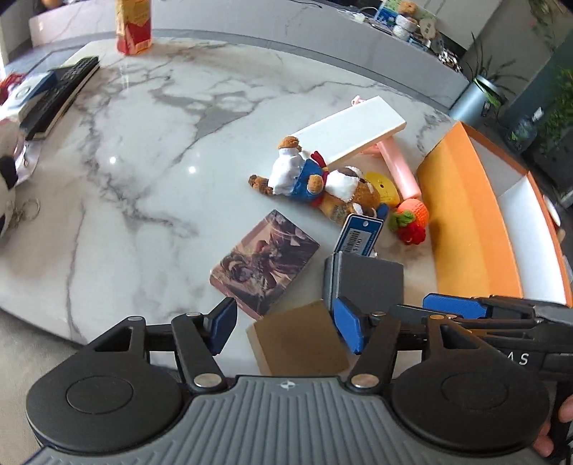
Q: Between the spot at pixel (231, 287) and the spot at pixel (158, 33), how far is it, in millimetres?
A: 1563 millimetres.
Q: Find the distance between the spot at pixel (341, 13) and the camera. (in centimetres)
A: 113.4 centimetres.
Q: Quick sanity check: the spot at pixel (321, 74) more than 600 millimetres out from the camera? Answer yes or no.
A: No.
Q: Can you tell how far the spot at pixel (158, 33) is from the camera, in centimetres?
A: 101.0 centimetres.
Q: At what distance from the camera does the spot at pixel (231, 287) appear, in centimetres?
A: 20.1 centimetres.
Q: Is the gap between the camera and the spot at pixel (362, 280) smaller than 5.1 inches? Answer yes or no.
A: No.
